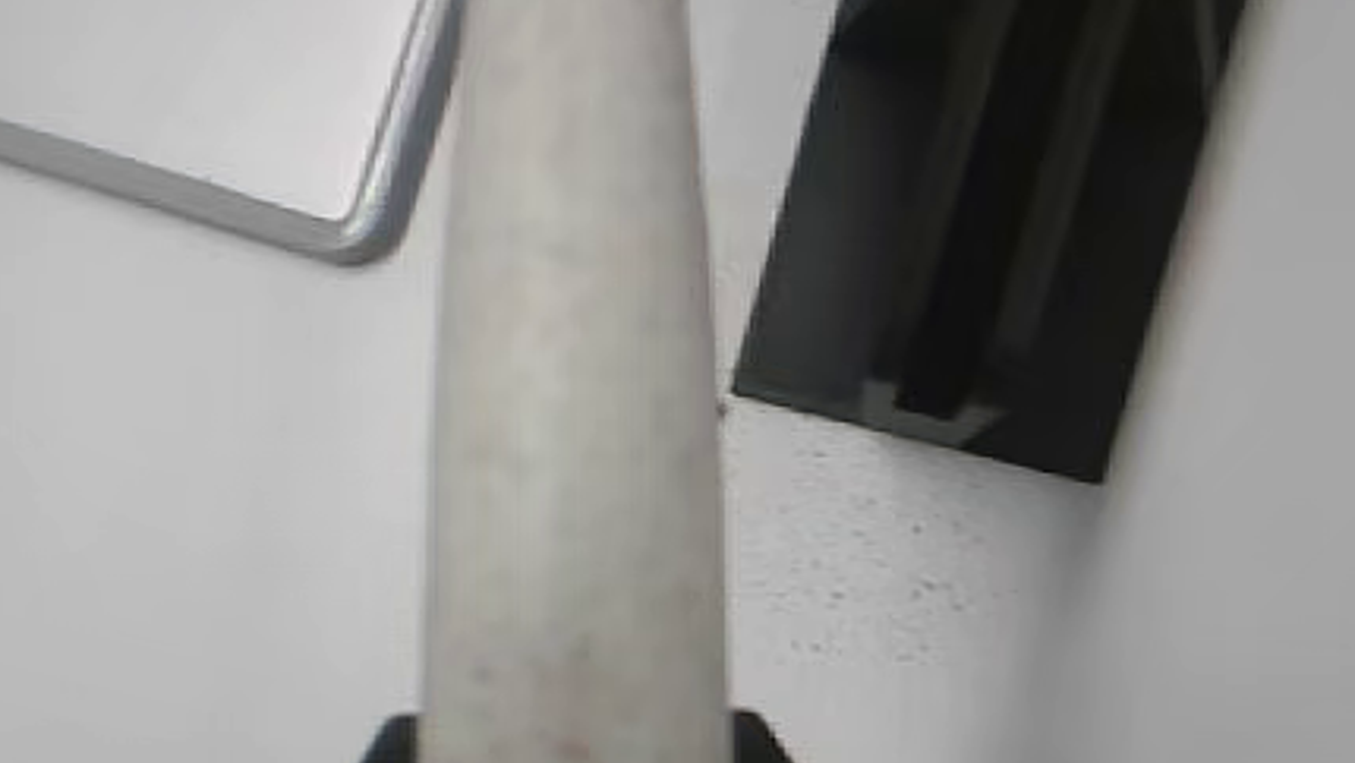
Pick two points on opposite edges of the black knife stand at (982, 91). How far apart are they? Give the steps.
Physical size ≈ 7.8 cm
Edge pixels: (826, 45), (1197, 155)
Apparent size = √((1197 - 826)² + (155 - 45)²) = 387 px
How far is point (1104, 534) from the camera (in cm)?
31.9
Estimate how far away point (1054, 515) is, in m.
0.321
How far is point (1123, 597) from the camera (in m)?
0.319
